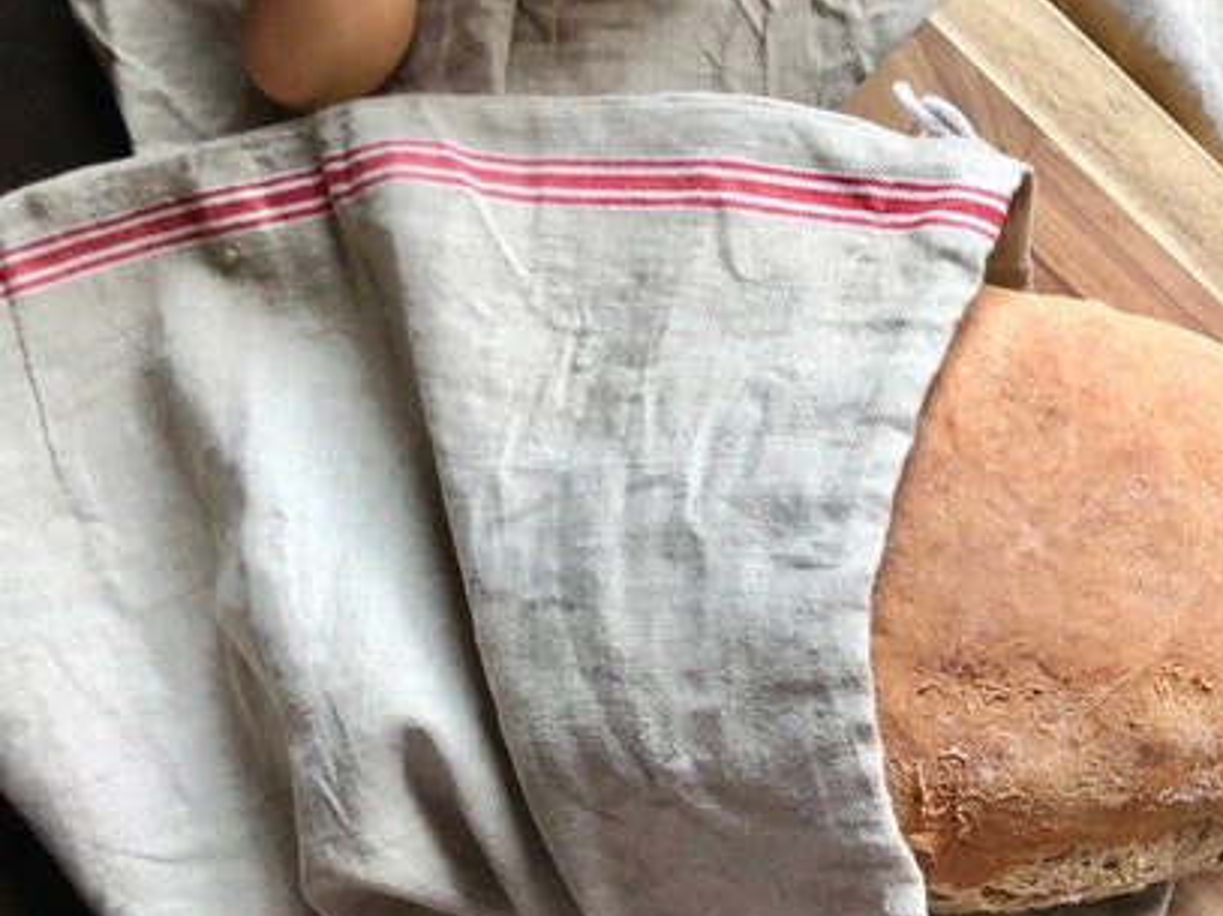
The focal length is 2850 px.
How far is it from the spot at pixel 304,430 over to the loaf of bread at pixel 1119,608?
about 20.9 centimeters

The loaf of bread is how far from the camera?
about 67.5 centimeters

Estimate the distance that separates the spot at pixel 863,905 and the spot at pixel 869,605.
about 7.1 centimeters

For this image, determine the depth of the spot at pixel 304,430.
about 71.4 centimeters

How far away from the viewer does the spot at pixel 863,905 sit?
about 67.1 centimeters

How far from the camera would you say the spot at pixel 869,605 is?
about 66.7 centimeters

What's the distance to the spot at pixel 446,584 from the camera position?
about 69.9 centimeters

